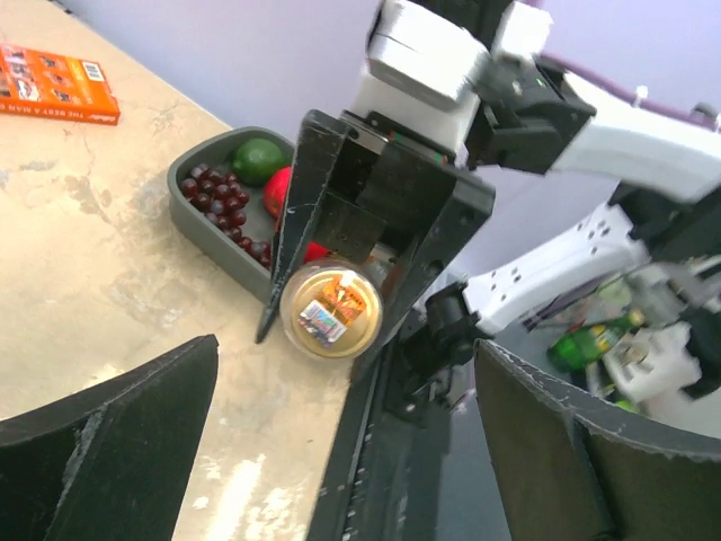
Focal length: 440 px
Query: Tell me: the surface at (438, 81) or the surface at (304, 69), which is nearer the camera?
Result: The surface at (438, 81)
Query: Is the surface at (677, 29) or the surface at (225, 238) the nearer one?
Result: The surface at (225, 238)
Query: how much further back is the surface at (239, 426) compared to the surface at (555, 445)
Round it.
Result: 14 in
Query: What is the distance between the camera and the surface at (441, 466)? Round it.
Result: 22 in
Query: Q: distance between the surface at (304, 69) and the surface at (239, 426)? Round it.
Result: 21 in
